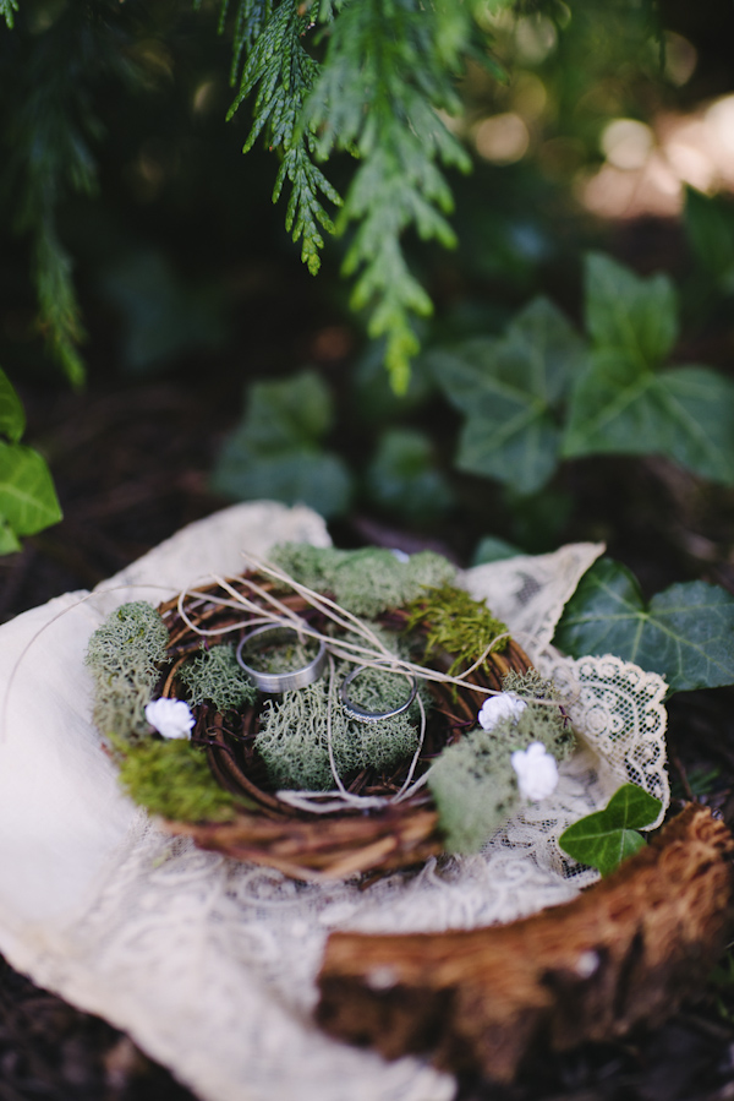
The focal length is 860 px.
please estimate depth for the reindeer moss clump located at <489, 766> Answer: 17.9 centimeters
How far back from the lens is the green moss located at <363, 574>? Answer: 22.0 centimeters
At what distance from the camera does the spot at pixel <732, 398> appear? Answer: 27.7 centimeters
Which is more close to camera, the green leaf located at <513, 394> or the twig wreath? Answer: the twig wreath
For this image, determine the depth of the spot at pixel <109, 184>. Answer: 38.0 centimeters
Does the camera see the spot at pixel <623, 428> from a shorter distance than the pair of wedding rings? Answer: no
